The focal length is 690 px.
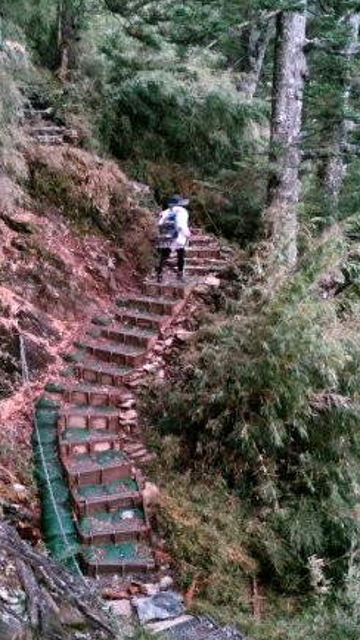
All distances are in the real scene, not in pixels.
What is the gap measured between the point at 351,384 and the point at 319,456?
78 centimetres

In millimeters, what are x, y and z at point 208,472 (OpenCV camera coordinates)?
(290, 1539, 6935)

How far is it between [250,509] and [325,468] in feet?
2.72

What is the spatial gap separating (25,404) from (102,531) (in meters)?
1.89

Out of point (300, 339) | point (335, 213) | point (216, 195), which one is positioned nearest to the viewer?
point (300, 339)

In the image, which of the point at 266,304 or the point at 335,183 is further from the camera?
the point at 335,183

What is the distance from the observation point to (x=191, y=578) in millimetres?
5959

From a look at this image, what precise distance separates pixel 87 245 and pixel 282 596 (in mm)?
5698

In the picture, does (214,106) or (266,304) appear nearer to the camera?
(266,304)

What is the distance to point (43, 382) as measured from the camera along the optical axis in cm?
786

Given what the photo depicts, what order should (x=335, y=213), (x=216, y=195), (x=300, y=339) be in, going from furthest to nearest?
(x=216, y=195) → (x=335, y=213) → (x=300, y=339)

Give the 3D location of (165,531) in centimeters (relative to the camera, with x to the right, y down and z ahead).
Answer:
(-13, 195, 630)

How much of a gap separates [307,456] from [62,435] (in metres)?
2.49

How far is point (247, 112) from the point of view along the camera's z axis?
40.7 feet

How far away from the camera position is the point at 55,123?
36.1ft

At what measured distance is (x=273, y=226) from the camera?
27.5 feet

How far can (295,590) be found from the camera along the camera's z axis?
248 inches

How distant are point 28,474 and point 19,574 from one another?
2.17 meters

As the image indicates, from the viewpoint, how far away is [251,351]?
22.4 ft

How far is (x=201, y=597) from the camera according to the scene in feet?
19.2

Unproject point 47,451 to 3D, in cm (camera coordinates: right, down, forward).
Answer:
(-134, 134, 694)

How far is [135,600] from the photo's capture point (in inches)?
219

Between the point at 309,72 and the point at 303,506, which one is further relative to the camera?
the point at 309,72
